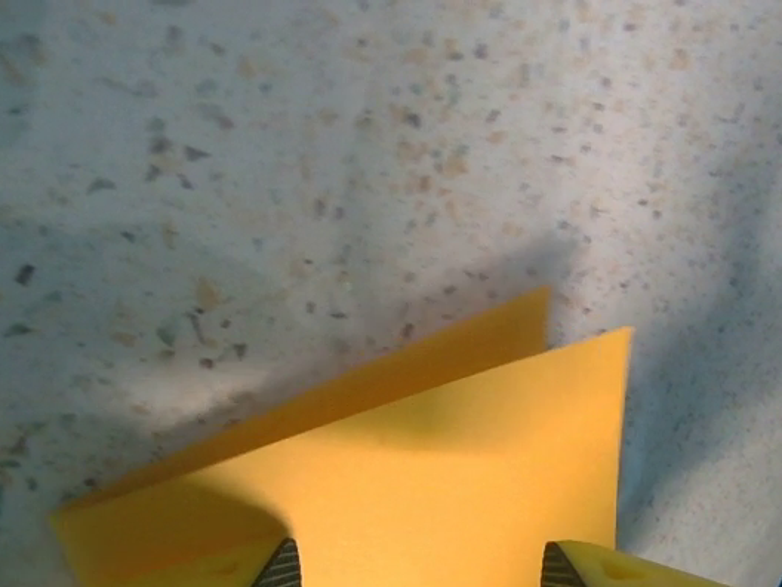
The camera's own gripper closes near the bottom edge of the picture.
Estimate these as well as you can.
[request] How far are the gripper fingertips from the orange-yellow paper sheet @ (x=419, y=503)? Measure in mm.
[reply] Close to 14 mm.
